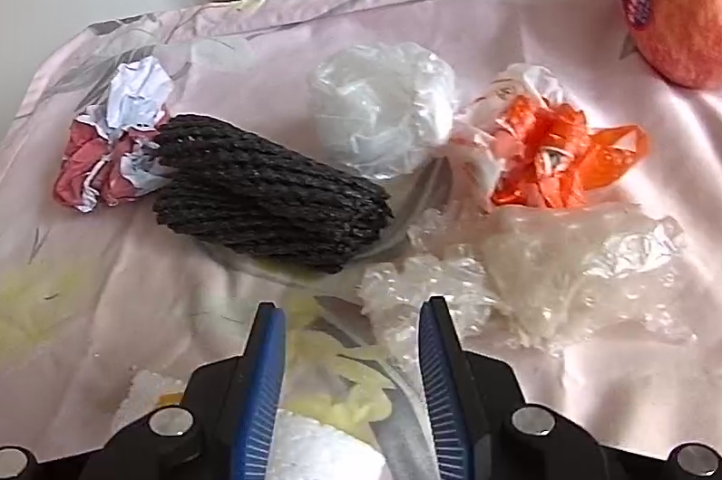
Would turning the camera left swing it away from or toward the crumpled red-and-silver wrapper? toward
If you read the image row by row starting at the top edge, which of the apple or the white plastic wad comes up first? the apple
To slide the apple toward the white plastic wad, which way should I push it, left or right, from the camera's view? left
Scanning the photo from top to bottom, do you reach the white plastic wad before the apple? no
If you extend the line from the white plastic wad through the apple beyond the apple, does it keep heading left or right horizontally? right
